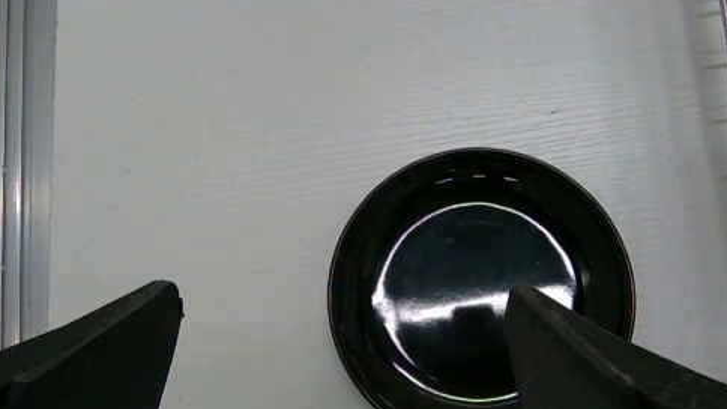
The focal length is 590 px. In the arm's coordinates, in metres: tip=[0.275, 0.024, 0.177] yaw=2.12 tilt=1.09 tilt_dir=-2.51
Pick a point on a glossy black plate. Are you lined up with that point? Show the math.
Glossy black plate: pixel (478, 292)
Going straight down, the gripper lands at: (397, 324)
Gap right in the image ≈ 0.042 m
Gap up in the image ≈ 0.017 m
Image right, in the arm's axes = (cos(yaw), sin(yaw)) = (cos(2.12), sin(2.12)) = (-0.522, 0.853)
Image up, in the arm's axes = (-sin(yaw), cos(yaw)) = (-0.853, -0.522)
Move = gap right · image right + gap up · image up = 0.042 · (-0.522, 0.853) + 0.017 · (-0.853, -0.522) = (-0.036, 0.027) m
New position = tip + move = (0.275, 0.024) + (-0.036, 0.027) = (0.239, 0.051) m
Distance to move = √((-0.036)² + 0.027²) = 0.045 m
Lined up (within 0.02 m)? 0.045 ≥ 0.02, so no
